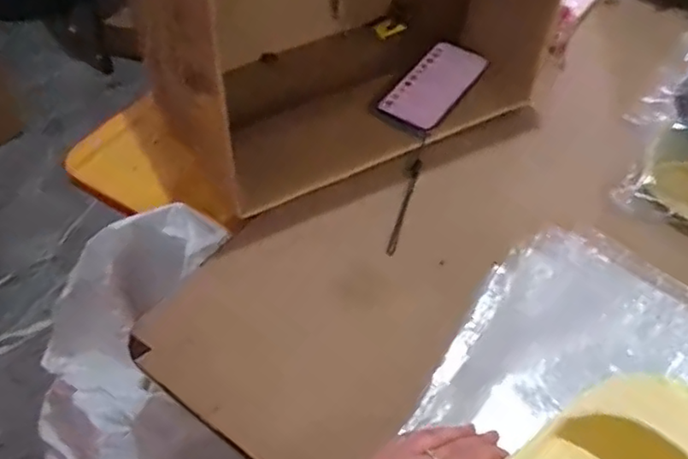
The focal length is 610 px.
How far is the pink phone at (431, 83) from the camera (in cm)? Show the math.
Edge pixels: (397, 123), (471, 51)
True span across the line of sight ≈ 12.7 cm
Span in the image = √((471 − 397)² + (123 − 51)²) = 103 px
Distance = focal length × true span ÷ span in the image = 610 × 12.7 ÷ 103 = 75.2 cm
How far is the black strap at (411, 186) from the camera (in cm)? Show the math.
Edge pixels: (424, 137), (387, 255)
True span across the line of sight ≈ 13.8 cm
Span in the image = √((424 − 387)² + (255 − 137)²) = 124 px
Distance = focal length × true span ÷ span in the image = 610 × 13.8 ÷ 124 = 67.9 cm
